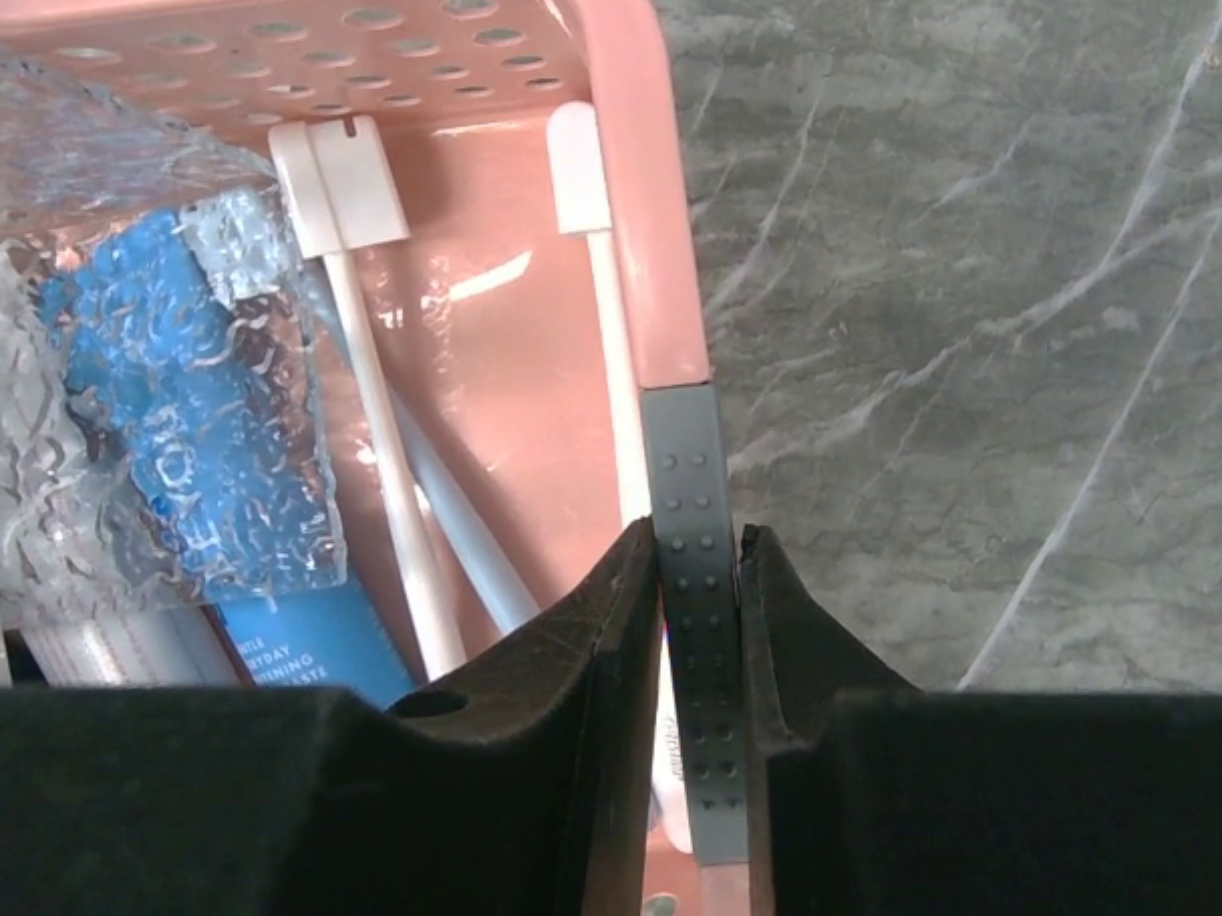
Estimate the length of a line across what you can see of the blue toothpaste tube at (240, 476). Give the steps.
Real size ≈ 3.2 cm
Edge pixels: (159, 525), (287, 449)
Size in the image = √((287 − 159)² + (525 − 449)²) = 149 px
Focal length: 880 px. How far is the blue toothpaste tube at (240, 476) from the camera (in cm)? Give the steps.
Distance = focal length × real size / size in the image = 880 × 3.2 / 149 = 18.9 cm
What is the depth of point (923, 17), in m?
0.19
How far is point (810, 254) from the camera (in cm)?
20.5
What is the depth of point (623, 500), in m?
0.21
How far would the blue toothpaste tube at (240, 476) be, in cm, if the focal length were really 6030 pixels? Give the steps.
Distance = focal length × real size / size in the image = 6030 × 3.2 / 149 = 129.5 cm
